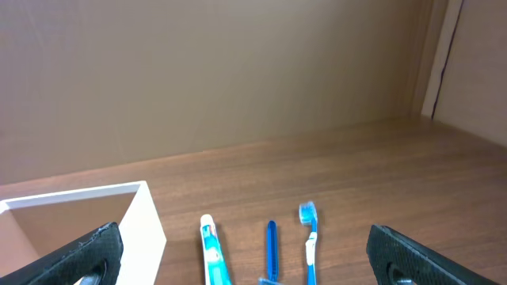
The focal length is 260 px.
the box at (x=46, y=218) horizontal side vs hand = left
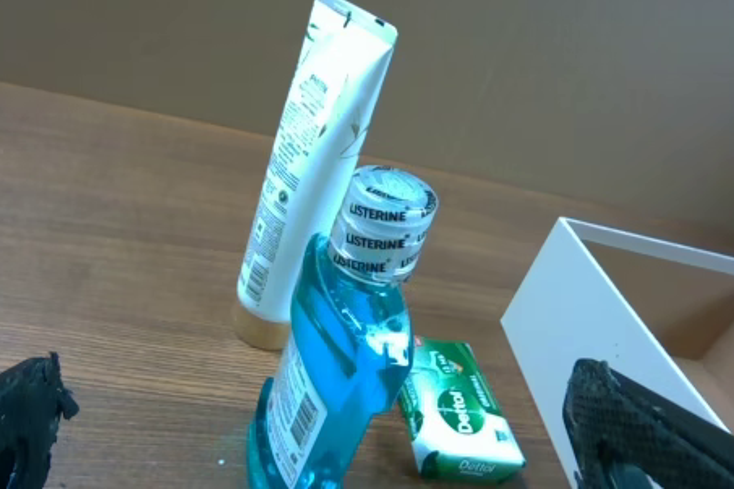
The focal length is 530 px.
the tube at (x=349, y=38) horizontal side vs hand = right
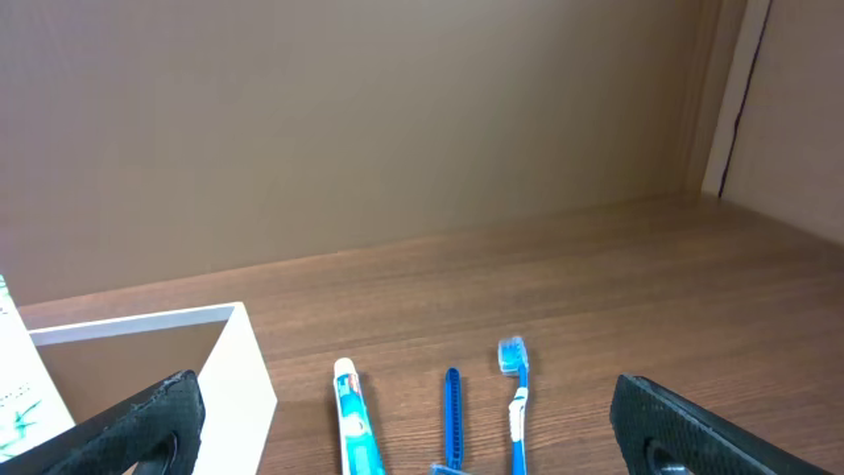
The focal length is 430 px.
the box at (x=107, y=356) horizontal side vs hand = left
